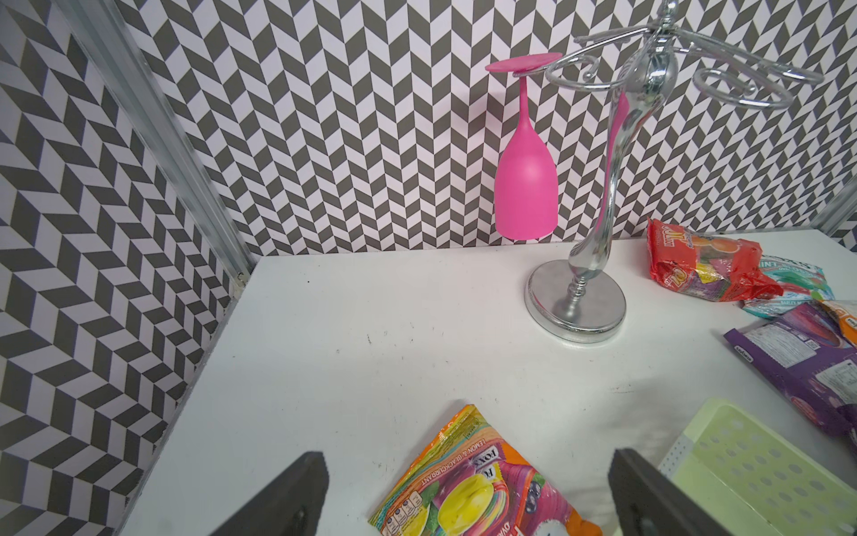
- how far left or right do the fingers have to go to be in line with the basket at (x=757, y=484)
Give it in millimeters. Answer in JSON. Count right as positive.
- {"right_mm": 275}
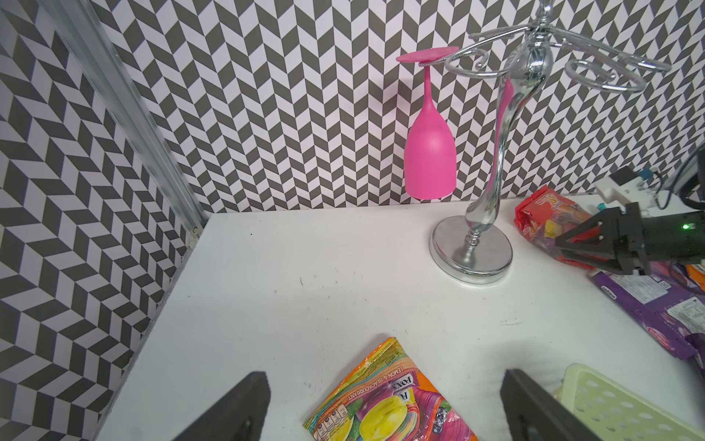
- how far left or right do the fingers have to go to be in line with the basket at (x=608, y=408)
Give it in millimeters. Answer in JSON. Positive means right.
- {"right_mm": 236}
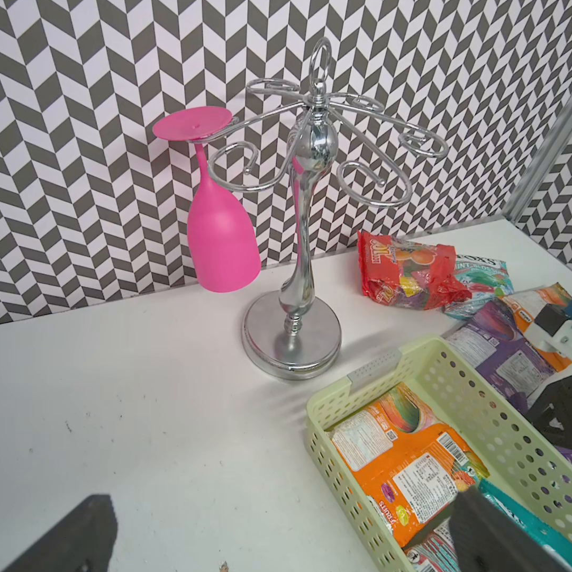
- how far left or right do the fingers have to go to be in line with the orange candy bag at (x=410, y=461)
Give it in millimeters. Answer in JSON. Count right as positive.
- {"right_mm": 169}
